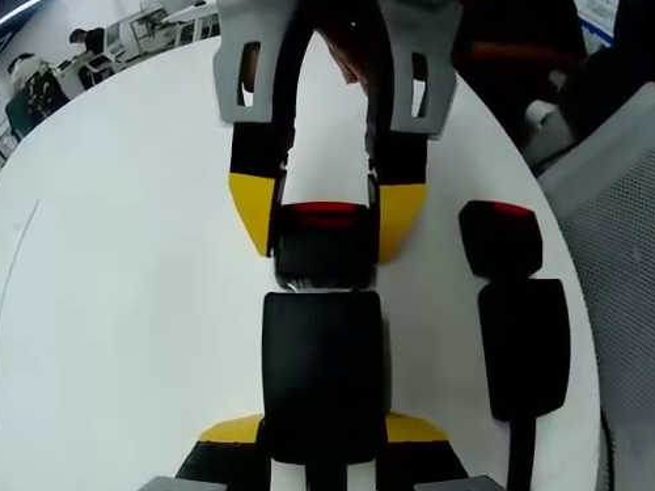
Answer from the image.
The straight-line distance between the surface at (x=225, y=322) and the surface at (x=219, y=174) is 4.5 inches.
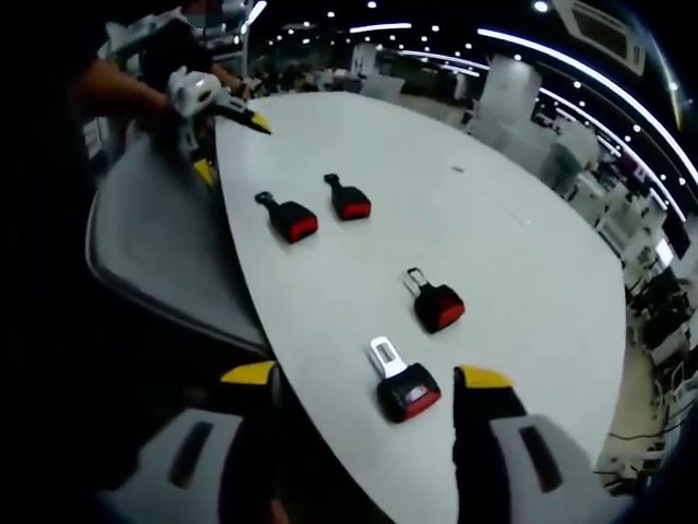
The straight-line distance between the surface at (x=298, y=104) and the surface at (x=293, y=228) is 46.6 inches.
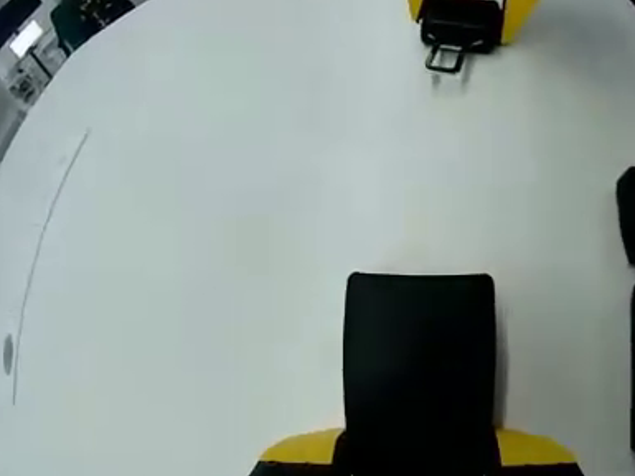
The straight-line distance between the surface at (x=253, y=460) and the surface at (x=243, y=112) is 8.2 inches.
